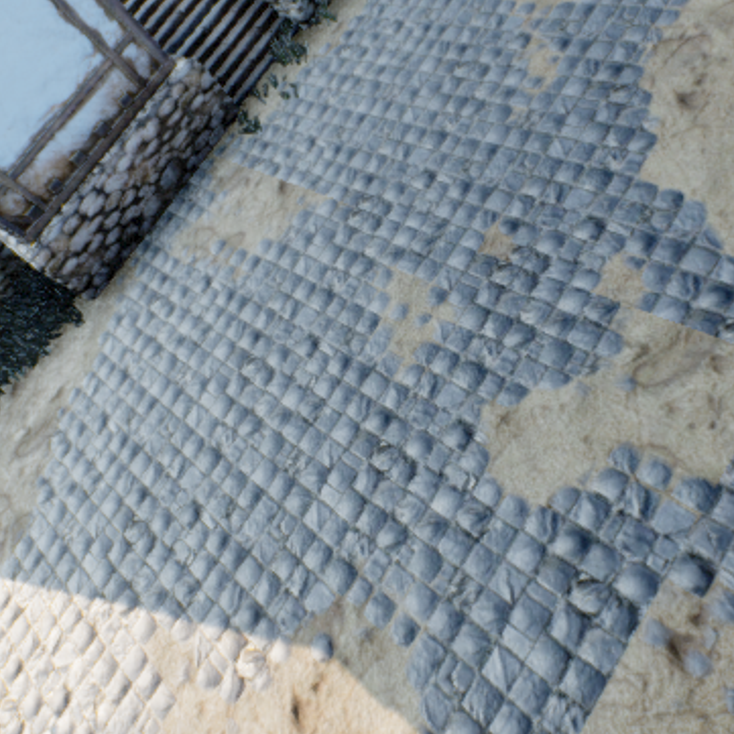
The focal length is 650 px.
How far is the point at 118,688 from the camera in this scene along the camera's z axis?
6.09 m

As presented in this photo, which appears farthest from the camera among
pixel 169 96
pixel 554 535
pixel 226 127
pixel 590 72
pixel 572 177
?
pixel 226 127

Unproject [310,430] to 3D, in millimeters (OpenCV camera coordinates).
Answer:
(-526, 576, 6264)

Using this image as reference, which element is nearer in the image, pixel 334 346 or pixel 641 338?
pixel 641 338

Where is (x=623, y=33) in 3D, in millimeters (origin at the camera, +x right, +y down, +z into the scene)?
(2664, -3472, 6456)

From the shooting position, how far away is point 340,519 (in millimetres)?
5711

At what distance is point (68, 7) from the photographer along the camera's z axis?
739 cm

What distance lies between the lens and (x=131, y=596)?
645 centimetres

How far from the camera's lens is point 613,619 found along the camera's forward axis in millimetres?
4409

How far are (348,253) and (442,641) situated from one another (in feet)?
13.0

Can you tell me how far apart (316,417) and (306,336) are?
96 cm

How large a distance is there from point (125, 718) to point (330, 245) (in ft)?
16.0

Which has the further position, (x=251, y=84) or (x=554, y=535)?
(x=251, y=84)

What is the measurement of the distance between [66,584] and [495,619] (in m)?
4.56

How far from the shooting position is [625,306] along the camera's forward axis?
17.2 feet

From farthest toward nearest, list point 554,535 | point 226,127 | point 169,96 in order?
point 226,127
point 169,96
point 554,535

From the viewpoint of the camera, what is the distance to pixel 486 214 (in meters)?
6.33

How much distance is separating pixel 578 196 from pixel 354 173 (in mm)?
2721

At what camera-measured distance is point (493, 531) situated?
5032 mm

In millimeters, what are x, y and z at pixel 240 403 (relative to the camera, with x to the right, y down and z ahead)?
(-1288, 352, 6827)

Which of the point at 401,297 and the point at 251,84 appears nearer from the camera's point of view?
the point at 401,297

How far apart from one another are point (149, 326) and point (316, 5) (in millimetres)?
5212

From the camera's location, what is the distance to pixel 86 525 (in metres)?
7.14
